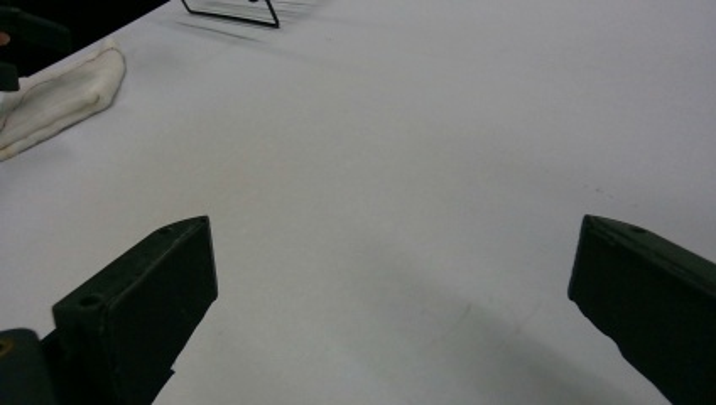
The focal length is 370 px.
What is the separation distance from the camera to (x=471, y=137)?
202 millimetres

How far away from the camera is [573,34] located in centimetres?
23.9

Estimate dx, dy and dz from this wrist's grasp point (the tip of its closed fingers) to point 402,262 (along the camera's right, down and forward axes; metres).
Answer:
(0.011, 0.020, 0.050)

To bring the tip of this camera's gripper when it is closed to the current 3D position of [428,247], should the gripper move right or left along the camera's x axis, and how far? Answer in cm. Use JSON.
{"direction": "right", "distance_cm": 2.3}

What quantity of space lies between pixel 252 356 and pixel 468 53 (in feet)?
0.763

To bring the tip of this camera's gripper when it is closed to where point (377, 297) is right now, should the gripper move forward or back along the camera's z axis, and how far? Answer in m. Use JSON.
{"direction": "forward", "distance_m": 0.042}

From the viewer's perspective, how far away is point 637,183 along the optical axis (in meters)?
0.158

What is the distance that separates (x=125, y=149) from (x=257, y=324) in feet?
0.712

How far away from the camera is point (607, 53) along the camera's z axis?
218 millimetres

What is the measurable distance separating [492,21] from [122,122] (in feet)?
1.061

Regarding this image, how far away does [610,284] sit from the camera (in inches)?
3.11

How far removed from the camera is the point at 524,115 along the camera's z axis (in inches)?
7.95

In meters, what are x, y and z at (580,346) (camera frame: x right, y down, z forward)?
(0.076, 0.049, 0.123)

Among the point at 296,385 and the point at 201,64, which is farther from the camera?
the point at 201,64

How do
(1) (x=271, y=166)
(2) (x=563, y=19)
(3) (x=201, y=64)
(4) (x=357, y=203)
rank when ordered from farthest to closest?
(3) (x=201, y=64), (2) (x=563, y=19), (1) (x=271, y=166), (4) (x=357, y=203)

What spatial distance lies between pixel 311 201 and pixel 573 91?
15.8 cm

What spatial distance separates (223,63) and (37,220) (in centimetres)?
20.0

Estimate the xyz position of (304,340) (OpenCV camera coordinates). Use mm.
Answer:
(-21, 57, 150)

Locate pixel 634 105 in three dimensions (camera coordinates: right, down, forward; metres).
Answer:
(0.142, -0.050, 0.187)

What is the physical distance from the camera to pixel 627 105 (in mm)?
188

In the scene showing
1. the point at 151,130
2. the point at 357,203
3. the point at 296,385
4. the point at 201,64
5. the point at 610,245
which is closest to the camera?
the point at 610,245

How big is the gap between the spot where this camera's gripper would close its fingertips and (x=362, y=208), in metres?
0.077

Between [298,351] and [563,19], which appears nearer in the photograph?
[298,351]

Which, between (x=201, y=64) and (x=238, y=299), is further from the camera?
(x=201, y=64)

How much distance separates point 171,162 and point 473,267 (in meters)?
0.219

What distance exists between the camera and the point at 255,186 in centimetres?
22.1

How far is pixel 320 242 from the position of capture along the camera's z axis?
18.1 centimetres
